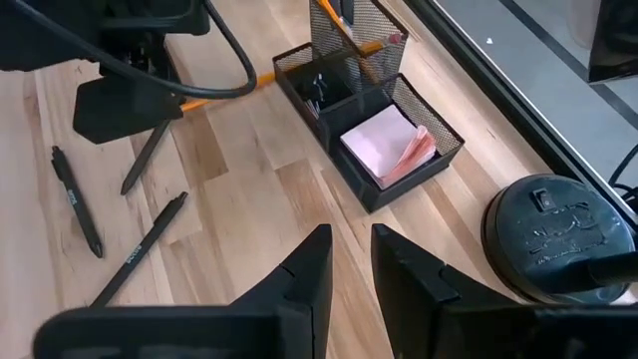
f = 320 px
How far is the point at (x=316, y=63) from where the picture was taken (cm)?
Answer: 38.5cm
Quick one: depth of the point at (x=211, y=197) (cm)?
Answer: 33.0cm
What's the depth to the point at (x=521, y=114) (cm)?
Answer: 36.4cm
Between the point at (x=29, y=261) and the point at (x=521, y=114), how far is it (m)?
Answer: 0.523m
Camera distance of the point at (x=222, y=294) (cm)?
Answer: 29.0cm
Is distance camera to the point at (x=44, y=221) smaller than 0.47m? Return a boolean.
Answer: True
